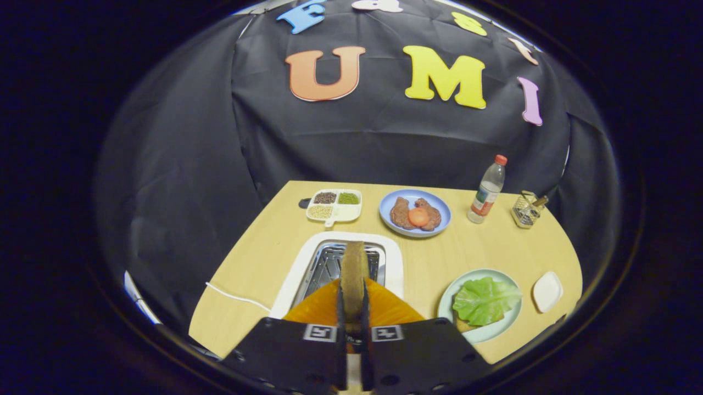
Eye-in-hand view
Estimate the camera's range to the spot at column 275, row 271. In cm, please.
32.9 centimetres.
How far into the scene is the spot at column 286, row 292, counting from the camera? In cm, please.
14.8 centimetres.
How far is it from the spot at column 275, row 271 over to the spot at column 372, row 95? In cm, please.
71.9 centimetres.
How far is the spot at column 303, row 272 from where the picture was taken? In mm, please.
172 millimetres.
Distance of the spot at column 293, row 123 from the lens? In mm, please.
628 millimetres.
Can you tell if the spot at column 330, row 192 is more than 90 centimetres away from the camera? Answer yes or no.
No.
